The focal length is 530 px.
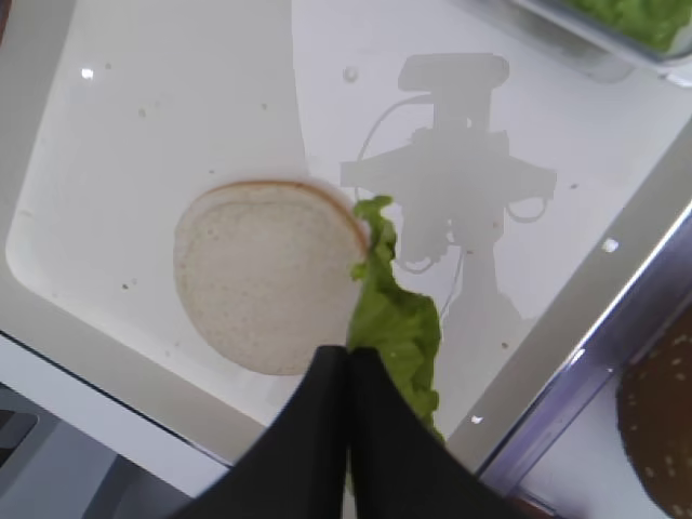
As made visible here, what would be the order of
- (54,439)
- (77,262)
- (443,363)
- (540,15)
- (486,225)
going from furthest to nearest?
(54,439), (77,262), (443,363), (486,225), (540,15)

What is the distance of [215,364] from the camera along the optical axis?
260 mm

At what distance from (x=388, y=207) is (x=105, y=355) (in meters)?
0.157

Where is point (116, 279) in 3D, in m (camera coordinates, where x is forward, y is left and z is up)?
(0.256, 0.112, -0.018)

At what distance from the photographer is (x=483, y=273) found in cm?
22.1

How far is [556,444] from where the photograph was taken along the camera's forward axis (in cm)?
23.8

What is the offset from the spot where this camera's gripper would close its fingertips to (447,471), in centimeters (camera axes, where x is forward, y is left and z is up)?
(-4.8, -1.3, 0.2)

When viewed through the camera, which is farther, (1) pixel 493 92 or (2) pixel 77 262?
(2) pixel 77 262

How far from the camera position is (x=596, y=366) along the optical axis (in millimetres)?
222

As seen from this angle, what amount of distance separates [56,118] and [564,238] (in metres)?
0.225

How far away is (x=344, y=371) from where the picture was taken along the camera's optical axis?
4.08 inches

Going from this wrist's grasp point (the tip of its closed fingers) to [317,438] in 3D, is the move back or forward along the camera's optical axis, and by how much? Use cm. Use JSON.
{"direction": "back", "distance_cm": 3.9}

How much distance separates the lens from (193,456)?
0.281 m

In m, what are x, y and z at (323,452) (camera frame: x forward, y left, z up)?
(0.077, 0.004, -0.030)

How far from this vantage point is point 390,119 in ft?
0.689

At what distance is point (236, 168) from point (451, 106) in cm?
9.4

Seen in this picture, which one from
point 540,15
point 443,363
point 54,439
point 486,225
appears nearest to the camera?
point 540,15

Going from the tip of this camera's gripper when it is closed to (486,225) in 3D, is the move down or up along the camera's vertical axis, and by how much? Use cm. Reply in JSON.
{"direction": "up", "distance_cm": 4.0}

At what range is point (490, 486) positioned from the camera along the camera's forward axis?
0.819 feet

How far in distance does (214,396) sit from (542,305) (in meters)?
0.163

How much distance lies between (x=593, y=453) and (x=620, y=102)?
151 mm

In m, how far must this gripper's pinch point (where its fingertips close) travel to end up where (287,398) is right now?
0.148

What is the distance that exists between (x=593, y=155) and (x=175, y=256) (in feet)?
0.580

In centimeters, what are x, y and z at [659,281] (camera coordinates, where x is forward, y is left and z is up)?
(20.3, -11.8, -1.5)

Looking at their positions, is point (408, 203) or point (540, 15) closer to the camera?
point (540, 15)

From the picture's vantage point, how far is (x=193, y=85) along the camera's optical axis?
222 millimetres
